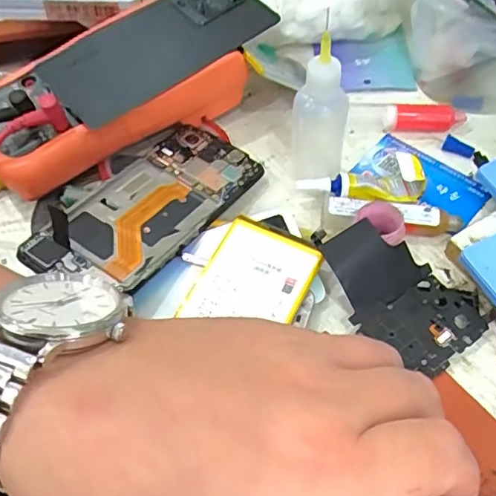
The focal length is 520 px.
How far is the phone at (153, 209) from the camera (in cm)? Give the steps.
Edge pixels: (88, 262), (224, 141)
Actual span parallel to the image plane ≈ 11.8 cm
Span in pixels = √((224 - 88)² + (262 - 141)²) = 182 px
Depth = focal length · actual span / span in pixels = 520 · 11.8 / 182 = 33.7 cm
